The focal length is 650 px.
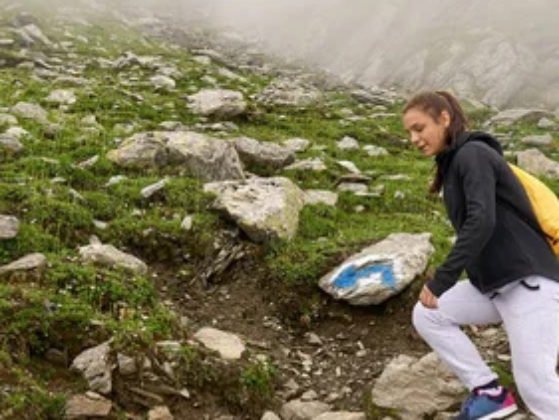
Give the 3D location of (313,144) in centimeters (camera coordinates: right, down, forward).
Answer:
(105, -196, 1961)

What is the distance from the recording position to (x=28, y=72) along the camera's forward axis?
25911 millimetres

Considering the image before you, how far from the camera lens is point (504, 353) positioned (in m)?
8.85

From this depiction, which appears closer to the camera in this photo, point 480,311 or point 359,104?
point 480,311

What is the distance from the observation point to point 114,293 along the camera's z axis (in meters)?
8.65

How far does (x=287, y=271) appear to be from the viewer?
10.2m

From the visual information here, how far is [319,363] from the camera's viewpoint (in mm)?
8873

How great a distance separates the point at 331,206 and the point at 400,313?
162 inches

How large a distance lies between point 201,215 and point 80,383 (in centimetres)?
472

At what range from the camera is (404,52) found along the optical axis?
79337 mm

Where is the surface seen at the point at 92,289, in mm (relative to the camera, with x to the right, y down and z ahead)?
(-2393, 1039, 8588)

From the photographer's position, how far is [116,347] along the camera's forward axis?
752 cm

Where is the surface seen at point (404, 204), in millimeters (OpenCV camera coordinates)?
(2848, -129, 14486)

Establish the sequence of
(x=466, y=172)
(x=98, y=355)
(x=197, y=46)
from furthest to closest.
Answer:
(x=197, y=46) → (x=98, y=355) → (x=466, y=172)

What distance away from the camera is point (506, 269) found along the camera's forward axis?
590 cm

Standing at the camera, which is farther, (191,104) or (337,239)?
(191,104)

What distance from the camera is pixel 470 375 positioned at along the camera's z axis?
22.3 ft

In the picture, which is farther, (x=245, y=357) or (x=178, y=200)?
(x=178, y=200)

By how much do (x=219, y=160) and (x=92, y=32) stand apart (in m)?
34.4

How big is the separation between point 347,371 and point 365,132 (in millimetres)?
14564

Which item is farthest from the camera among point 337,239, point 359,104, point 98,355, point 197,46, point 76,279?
point 197,46

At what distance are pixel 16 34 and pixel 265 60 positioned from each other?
20577mm

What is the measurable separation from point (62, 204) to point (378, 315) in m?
5.49
